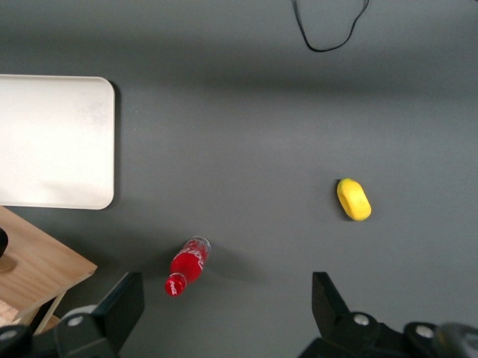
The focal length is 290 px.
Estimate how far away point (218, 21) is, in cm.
57.4
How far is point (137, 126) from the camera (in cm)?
59.0
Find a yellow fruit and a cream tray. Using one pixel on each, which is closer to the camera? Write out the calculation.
Yellow fruit: at (353, 199), depth ~ 53.6 cm
Cream tray: at (53, 142), depth ~ 59.6 cm
Depths: 53.6 < 59.6
Closer to the camera: yellow fruit
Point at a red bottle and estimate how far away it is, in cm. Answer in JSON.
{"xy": [186, 265], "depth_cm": 46.4}
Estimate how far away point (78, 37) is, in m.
0.581
